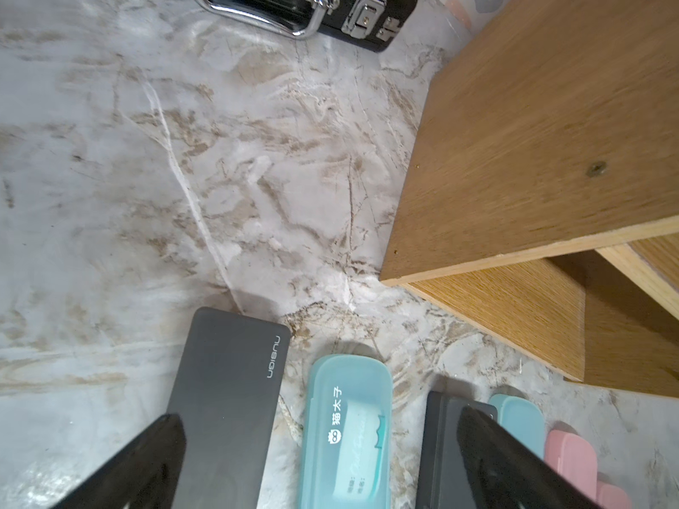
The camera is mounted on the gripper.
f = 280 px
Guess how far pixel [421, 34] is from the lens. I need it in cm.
~37.9 cm

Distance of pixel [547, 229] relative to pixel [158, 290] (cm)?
~24.1 cm

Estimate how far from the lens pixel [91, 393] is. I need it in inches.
~6.5 in

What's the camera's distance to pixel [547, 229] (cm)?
~15.7 cm

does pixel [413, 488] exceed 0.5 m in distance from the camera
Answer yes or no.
no

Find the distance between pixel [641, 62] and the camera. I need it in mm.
~155 mm

